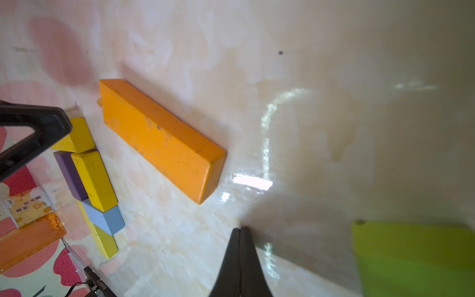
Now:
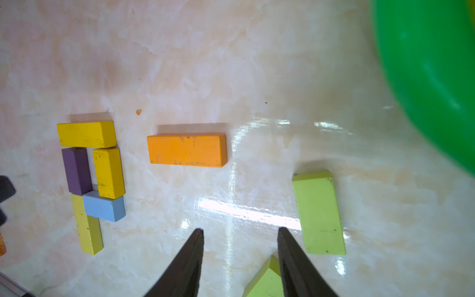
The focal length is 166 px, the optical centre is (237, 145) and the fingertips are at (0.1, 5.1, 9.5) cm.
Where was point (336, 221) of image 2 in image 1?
out of view
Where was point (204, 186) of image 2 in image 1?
[194, 211]
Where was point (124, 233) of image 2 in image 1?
[129, 242]
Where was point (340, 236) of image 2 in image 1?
out of view
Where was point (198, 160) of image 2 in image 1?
[174, 177]
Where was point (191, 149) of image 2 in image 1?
[162, 150]
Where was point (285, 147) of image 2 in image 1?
[333, 158]
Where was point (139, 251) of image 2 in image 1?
[145, 263]
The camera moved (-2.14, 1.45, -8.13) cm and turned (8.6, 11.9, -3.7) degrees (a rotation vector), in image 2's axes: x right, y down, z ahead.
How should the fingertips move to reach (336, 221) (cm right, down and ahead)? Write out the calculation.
Match in image 1: out of view, so can't triangulate
Estimated depth: about 13.0 cm
Right of the camera: about 7.8 cm
Down from the camera: about 5.6 cm
Offset = (right, down, depth) - fingertips = (7.8, 5.6, 13.0) - (0.1, 5.1, 9.5) = (7.7, 0.5, 3.5) cm
If I closed now, would that point be between the fingertips? no
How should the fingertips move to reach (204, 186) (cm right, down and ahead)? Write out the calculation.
Match in image 1: (194, 211)
Lens distortion: small
Without the rotation = (194, 211) rotated by (-8.6, -11.9, 3.7) degrees = (143, 245)
Parallax in x = 143 - 204 = -61 px
Pixels from centre = 143 - 237 = -94 px
Depth = (focal length * move right - pixels from centre * move ahead) / parallax = (166 * (-2.14) - (-94) * (-8.13)) / (-61) = (-355.24 - 764.22) / (-61) = -1119.46 / (-61) = 18.4 cm
Right of the camera: about -3.6 cm
Down from the camera: about 4.3 cm
Offset = (right, down, depth) - fingertips = (-3.6, 4.3, 18.4) - (0.1, 5.1, 9.5) = (-3.7, -0.8, 8.9) cm
If I closed now, would that point be between the fingertips? no
